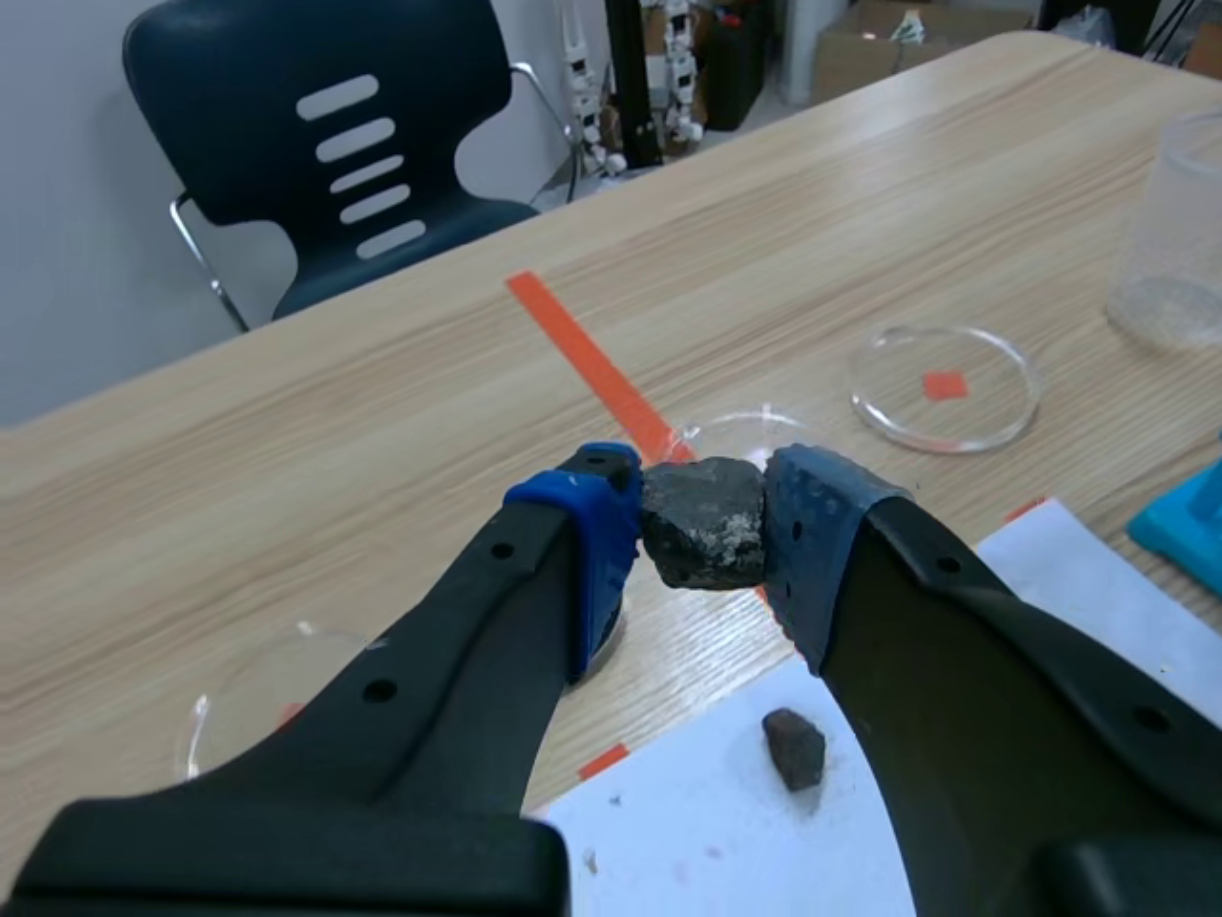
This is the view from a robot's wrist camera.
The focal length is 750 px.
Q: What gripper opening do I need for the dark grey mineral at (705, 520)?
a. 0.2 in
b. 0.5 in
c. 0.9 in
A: c
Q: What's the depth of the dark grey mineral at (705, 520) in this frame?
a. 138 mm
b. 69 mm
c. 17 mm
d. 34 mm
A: a
